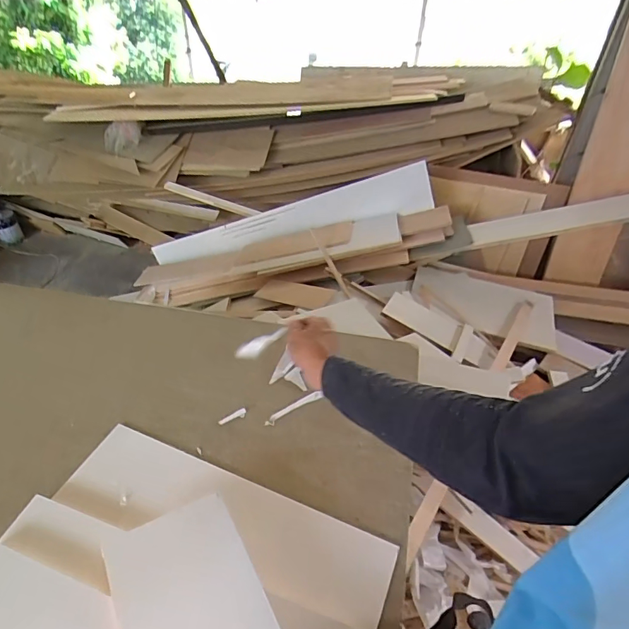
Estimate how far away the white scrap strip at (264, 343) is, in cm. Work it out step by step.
Edge pixels: (235, 357), (287, 330)
Actual span ≈ 8.8 cm
Span in the image = sqrt((287 - 235)^2 + (357 - 330)^2) = 59 px
Focal length ≈ 440 px
Distance = focal length * actual span / span in the image = 440 * 8.8 / 59 = 65.6 cm
